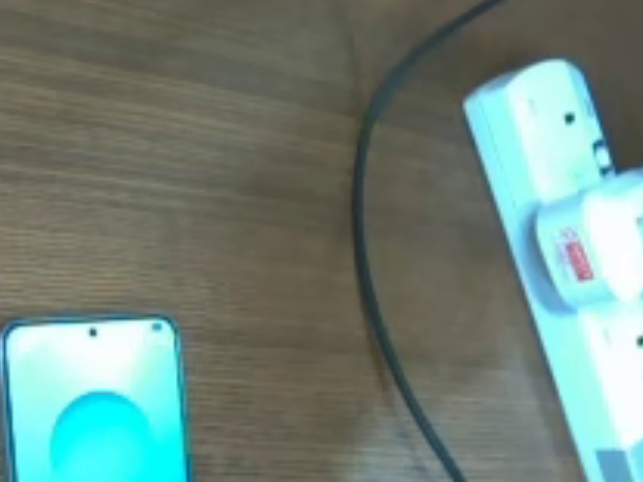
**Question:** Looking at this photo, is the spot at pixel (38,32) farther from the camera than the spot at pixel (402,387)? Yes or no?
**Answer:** no

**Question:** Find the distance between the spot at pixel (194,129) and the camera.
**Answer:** 0.399 metres

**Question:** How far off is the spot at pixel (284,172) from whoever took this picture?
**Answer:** 0.425 metres

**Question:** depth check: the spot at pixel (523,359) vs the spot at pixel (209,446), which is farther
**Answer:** the spot at pixel (523,359)

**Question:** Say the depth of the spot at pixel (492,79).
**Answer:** 0.517 metres

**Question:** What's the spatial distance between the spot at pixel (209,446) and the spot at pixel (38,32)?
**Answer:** 0.166 metres

